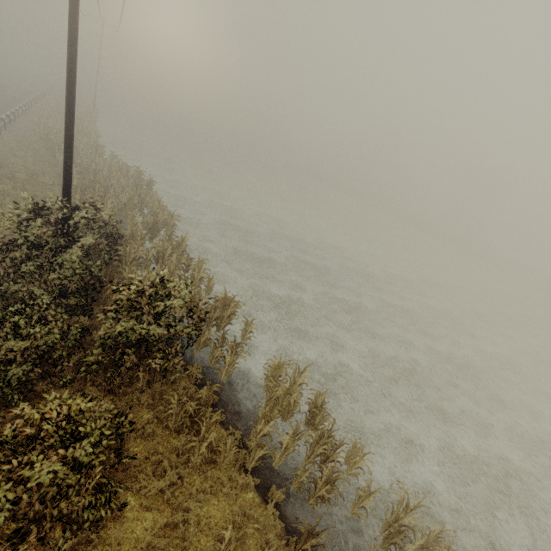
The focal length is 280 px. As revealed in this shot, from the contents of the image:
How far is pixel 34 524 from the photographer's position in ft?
14.8

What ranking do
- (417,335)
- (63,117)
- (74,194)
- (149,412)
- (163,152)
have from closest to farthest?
1. (149,412)
2. (74,194)
3. (417,335)
4. (63,117)
5. (163,152)

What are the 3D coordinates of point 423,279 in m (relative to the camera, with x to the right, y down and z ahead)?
(15.62, 0.41, 29.14)

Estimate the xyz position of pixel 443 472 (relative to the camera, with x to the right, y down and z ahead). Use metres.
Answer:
(6.00, 7.02, 9.83)

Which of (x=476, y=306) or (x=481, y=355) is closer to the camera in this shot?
(x=481, y=355)

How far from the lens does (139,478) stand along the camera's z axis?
6629 mm

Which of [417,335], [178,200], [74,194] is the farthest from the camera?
[178,200]

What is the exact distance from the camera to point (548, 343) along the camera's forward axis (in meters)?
25.1

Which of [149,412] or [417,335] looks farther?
[417,335]

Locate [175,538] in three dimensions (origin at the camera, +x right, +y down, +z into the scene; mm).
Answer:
(-2162, 5668, 5938)

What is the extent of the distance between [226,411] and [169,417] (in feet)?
6.25

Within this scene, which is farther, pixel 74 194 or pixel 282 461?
pixel 74 194

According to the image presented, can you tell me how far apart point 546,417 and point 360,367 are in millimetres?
11308

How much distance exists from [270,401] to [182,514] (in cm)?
361

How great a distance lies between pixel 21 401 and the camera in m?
5.01

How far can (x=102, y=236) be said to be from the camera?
1274 cm

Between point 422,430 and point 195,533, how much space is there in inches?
366

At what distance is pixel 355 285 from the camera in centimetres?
2147

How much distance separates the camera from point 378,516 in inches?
308
